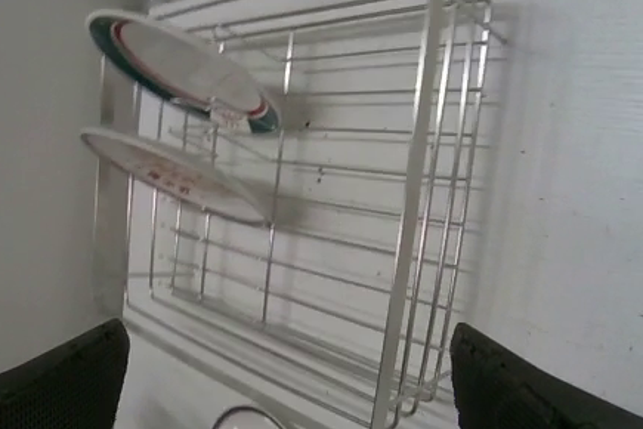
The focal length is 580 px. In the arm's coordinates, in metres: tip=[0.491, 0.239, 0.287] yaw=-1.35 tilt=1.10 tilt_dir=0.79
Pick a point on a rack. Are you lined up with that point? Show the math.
Rack: pixel (317, 314)
Spot straight below the gripper: (640, 291)
Error right in the picture ≈ -0.270 m
Error up in the picture ≈ -0.036 m
Picture right, in the arm's axes = (cos(yaw), sin(yaw)) = (cos(-1.35), sin(-1.35)) = (0.219, -0.976)
Picture up, in the arm's axes = (-sin(yaw), cos(yaw)) = (0.976, 0.219)
Move = error right * picture right + error up * picture up = -0.270 * (0.219, -0.976) + (-0.036) * (0.976, 0.219) = (-0.094, 0.256) m
Target = tip + move = (0.491, 0.239) + (-0.094, 0.256) = (0.397, 0.495) m
Distance to move = sqrt((-0.094)^2 + 0.256^2) = 0.273 m
Lined up (within 0.02 m)? 0.273 >= 0.02, so no
